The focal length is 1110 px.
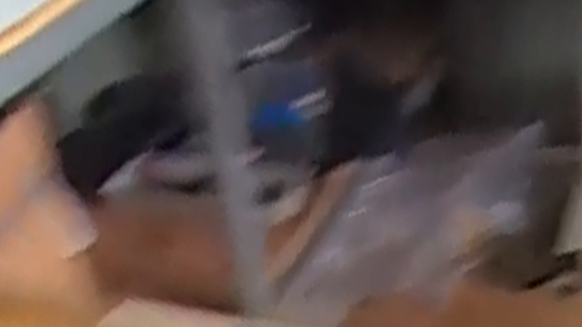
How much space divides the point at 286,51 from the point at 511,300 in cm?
118.9

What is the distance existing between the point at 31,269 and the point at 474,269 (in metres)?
0.769

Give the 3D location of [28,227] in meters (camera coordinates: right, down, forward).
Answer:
(-0.393, 0.097, 1.724)

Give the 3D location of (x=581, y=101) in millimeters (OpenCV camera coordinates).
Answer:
(518, -113, 1963)

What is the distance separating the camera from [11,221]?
67.91 inches

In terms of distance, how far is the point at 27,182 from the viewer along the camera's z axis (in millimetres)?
1698

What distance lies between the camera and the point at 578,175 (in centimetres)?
217.3

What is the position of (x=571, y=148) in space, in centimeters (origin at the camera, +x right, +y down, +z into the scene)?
(54.1, -2.9, 211.5)

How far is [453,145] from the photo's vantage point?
264.0 cm

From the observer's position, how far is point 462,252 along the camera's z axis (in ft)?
6.453

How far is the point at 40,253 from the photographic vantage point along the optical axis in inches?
67.56

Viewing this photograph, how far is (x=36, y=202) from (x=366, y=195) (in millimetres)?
580

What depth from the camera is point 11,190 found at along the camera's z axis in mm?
1724

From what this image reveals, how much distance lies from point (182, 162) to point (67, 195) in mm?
187

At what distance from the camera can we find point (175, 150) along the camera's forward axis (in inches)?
70.75

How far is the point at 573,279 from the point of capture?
1.776m
